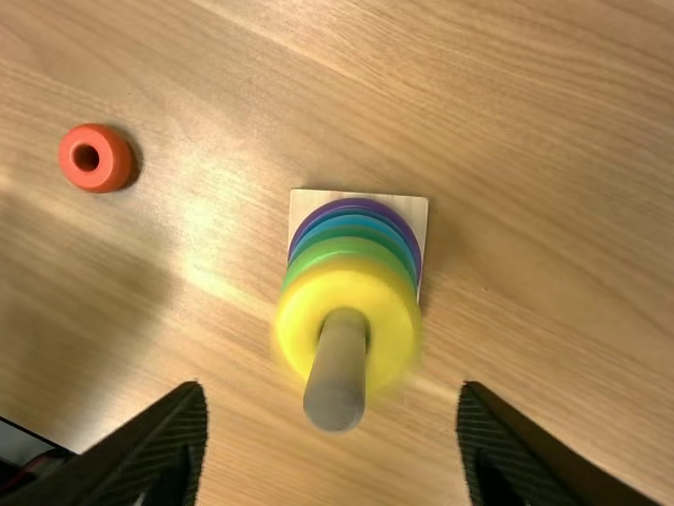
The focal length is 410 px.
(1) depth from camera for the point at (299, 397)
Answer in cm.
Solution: About 29.5 centimetres.
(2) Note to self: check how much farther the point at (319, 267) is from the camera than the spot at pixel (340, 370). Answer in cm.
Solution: About 4.1 centimetres.
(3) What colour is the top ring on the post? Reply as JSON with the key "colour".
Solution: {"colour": "yellow"}
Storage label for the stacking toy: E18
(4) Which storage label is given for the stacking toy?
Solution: E18
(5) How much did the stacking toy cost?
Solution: I can't tell from the photo how much the stacking toy cost.
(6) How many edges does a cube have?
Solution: A cube has 12 edges.
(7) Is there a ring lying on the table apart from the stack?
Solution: Yes, one ring is lying on the table away from the stack.
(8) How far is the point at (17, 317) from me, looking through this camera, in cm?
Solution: About 30.1 centimetres.
